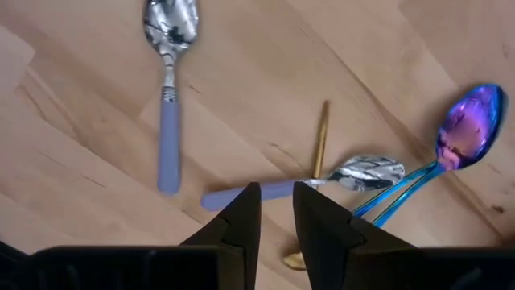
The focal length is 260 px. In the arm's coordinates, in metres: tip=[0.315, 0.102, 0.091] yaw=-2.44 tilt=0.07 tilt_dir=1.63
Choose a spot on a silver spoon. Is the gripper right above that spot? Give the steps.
Silver spoon: at (371, 172)
Spot straight below the gripper: (274, 117)
Error right in the picture ~ 0.083 m
Error up in the picture ~ -0.046 m
Picture right, in the arm's axes = (cos(yaw), sin(yaw)) = (cos(-2.44), sin(-2.44)) = (-0.764, -0.645)
Picture up, in the arm's axes = (-sin(yaw), cos(yaw)) = (0.645, -0.764)
Move = error right * picture right + error up * picture up = 0.083 * (-0.764, -0.645) + (-0.046) * (0.645, -0.764) = (-0.093, -0.018) m
Goal = tip + move = (0.315, 0.102) + (-0.093, -0.018) = (0.222, 0.084) m
Distance to move = sqrt((-0.093)**2 + (-0.018)**2) = 0.095 m
Lined up (within 0.02 m)? 0.095 >= 0.02, so no
